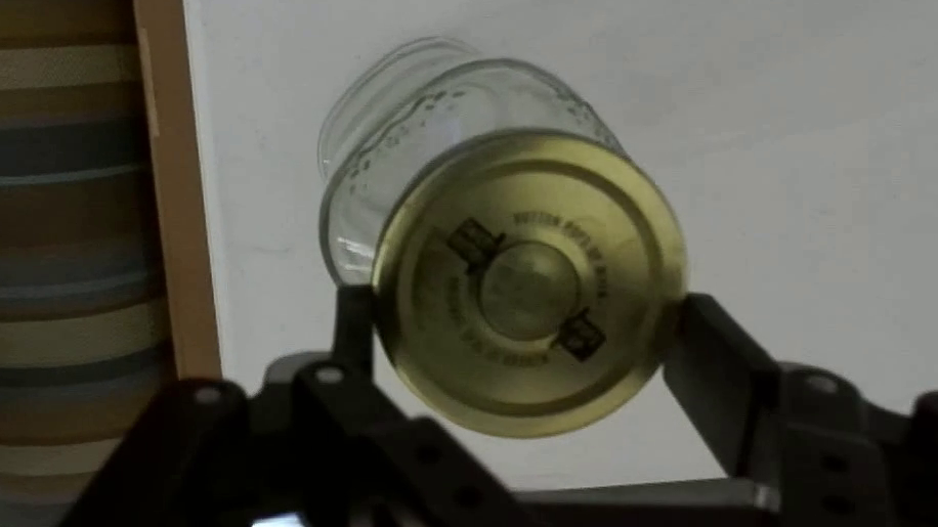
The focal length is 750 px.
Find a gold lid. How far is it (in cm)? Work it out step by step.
Location: (531, 243)
Edge pixels: (474, 429), (578, 137)
Size in pixels = sqrt((578 - 474)**2 + (429 - 137)**2) = 310 px
Real size ~ 6.5 cm
Depth = focal length * real size / size in pixels = 750 * 6.5 / 310 = 15.7 cm
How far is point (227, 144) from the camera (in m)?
0.314
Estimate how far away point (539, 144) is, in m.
0.151
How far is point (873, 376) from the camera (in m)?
0.385
